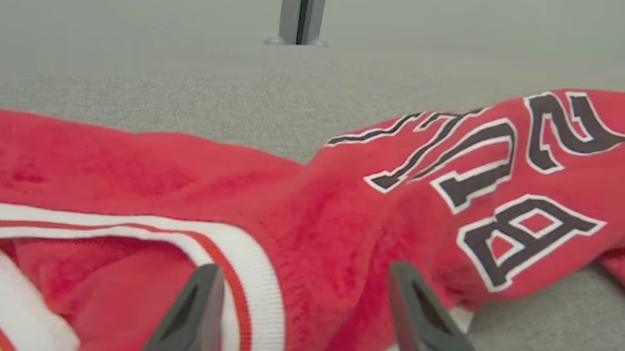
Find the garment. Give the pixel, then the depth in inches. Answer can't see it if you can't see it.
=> (371, 208), 5.4 in
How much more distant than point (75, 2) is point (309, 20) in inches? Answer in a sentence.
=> Point (309, 20) is 4.2 in farther back.
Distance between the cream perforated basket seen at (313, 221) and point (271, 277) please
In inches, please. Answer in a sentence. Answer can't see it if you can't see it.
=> can't see it
